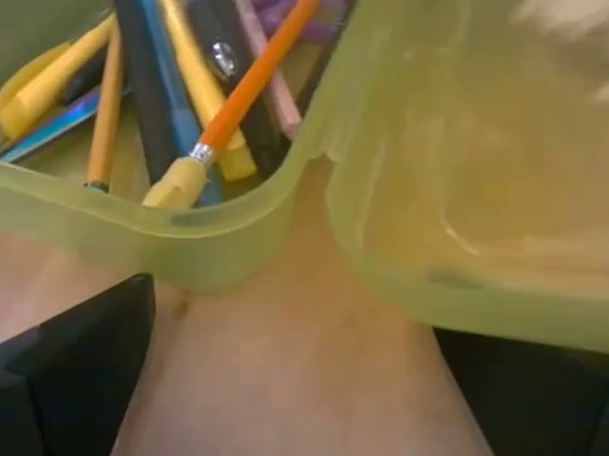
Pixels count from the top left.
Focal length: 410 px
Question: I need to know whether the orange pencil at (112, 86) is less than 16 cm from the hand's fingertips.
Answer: Yes

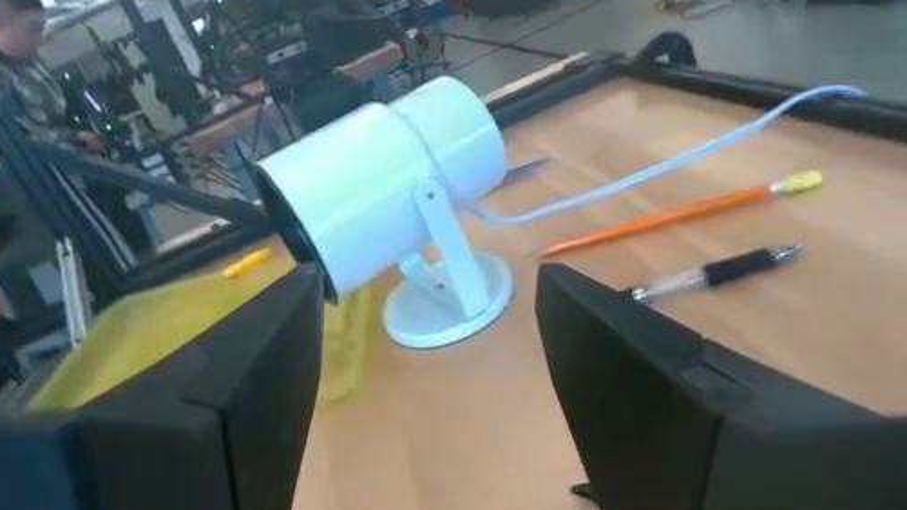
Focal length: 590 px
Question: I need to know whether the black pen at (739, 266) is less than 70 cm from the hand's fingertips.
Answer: Yes

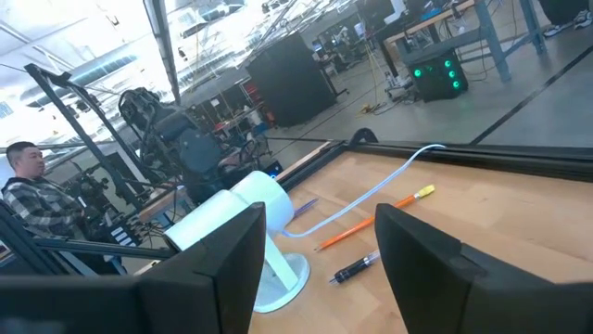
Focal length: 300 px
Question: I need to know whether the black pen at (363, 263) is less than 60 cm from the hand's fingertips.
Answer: Yes

